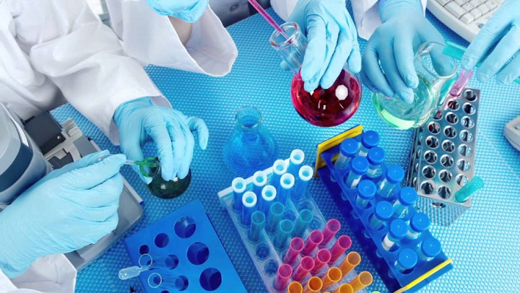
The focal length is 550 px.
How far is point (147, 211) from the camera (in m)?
0.844
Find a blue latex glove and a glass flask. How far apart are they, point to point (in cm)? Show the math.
Blue latex glove: at (161, 134), depth ≈ 79.3 cm
Glass flask: at (320, 97), depth ≈ 81.5 cm
Gap across the image ≈ 23.7 cm
Depth gap = 81.5 - 79.3 = 2.2 cm
Distance = √(gap across the image² + depth gap²) = √(23.7² + 2.2²) = 23.8 cm
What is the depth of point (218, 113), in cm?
94.0
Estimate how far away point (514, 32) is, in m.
0.774
